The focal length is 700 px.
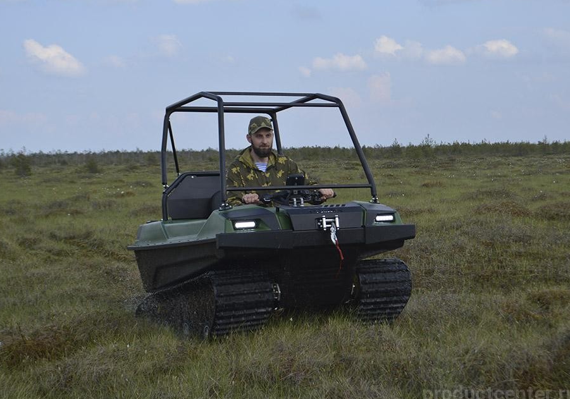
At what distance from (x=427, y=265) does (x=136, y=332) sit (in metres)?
3.68

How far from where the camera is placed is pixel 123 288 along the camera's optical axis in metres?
8.06

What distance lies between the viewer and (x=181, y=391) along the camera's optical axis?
4.12 metres

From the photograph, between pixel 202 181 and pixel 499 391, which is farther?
pixel 202 181

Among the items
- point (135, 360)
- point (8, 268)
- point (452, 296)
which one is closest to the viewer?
point (135, 360)

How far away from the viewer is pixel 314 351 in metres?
4.66

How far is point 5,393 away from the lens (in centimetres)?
424

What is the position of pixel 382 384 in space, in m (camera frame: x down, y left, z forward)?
(1.07, -0.57, 4.08)

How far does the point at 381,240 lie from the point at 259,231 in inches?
35.9

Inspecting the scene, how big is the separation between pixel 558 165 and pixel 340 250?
75.7ft

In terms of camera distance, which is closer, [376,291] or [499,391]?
[499,391]

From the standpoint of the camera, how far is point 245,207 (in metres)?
5.21

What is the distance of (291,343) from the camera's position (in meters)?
4.83

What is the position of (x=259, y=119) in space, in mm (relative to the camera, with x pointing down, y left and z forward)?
(-712, 226, 6281)

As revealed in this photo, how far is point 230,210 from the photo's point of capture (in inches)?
201

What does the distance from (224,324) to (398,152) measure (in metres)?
33.1

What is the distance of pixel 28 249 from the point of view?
1063cm

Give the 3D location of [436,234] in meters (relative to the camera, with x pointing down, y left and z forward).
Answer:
(0.49, -2.15, 9.93)

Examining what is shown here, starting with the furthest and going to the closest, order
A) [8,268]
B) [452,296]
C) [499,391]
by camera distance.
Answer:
[8,268], [452,296], [499,391]

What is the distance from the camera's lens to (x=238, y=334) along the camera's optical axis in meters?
5.19

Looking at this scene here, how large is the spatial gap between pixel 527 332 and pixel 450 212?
24.2 ft

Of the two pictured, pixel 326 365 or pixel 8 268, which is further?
pixel 8 268

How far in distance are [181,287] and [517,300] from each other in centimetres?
300
